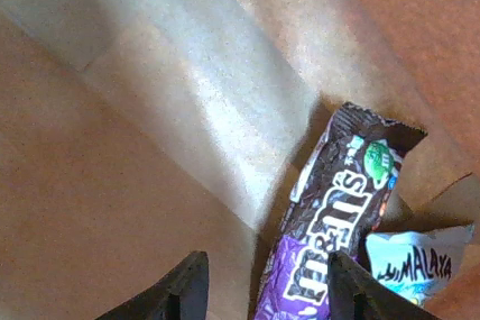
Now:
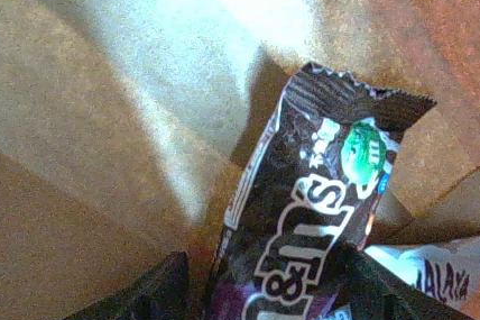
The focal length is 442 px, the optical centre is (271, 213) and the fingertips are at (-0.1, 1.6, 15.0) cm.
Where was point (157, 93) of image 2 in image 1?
[250, 118]
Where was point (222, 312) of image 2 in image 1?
[284, 257]
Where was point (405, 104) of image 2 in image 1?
[405, 132]
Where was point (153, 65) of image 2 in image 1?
[249, 102]
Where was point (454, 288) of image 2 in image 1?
[439, 267]
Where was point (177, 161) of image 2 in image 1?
[258, 160]
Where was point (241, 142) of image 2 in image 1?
[301, 150]
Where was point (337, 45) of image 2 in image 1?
[360, 93]
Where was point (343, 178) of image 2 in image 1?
[365, 173]
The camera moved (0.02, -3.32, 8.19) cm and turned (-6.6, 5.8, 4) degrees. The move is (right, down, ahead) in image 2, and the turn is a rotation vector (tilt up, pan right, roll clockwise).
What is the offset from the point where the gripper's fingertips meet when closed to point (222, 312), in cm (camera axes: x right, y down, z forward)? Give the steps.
Match in image 1: (284, 257)
Lens distortion: small
Without the rotation = (284, 257) rotated by (6.6, -5.8, -4) degrees = (240, 207)
Disparity in y = 207 − 312 = -105 px
Pixels from centre = 207 − 213 = -6 px
Depth = (focal length × move down − pixels from centre × move ahead) ÷ disparity = (442 × (-3.32) − (-6) × 8.19) ÷ (-105) = (-1467.44 − (-49.14)) ÷ (-105) = -1418.3 ÷ (-105) = 13.5 cm
Right of the camera = (x − centre x) × depth ÷ focal length = (222 − 271) × 13.5 ÷ 442 = -1.5 cm
Down from the camera = (y − centre y) × depth ÷ focal length = (312 − 213) × 13.5 ÷ 442 = 3.0 cm
Offset = (right, down, depth) − fingertips = (-1.5, 3.0, 13.5) − (-0.1, 1.6, 15.0) = (-1.4, 1.4, -1.5) cm
Would the fingertips close on that exact spot? yes
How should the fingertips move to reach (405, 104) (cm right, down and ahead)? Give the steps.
Match in image 1: (405, 132)
Lens distortion: small
Without the rotation = (405, 132) rotated by (6.6, -5.8, -4) degrees = (353, 73)
Disparity in x = 353 − 405 = -52 px
Pixels from centre = 353 − 271 = 82 px
Depth = (focal length × move right − pixels from centre × move ahead) ÷ disparity = (442 × 0.02 − 82 × 8.19) ÷ (-52) = (8.84 − 671.58) ÷ (-52) = -662.74 ÷ (-52) = 12.7 cm
Right of the camera = (x − centre x) × depth ÷ focal length = (405 − 271) × 12.7 ÷ 442 = 3.9 cm
Down from the camera = (y − centre y) × depth ÷ focal length = (104 − 213) × 12.7 ÷ 442 = -3.1 cm
Offset = (right, down, depth) − fingertips = (3.9, -3.1, 12.7) − (-0.1, 1.6, 15.0) = (4.0, -4.7, -2.3) cm
Would the fingertips close on that exact spot? no
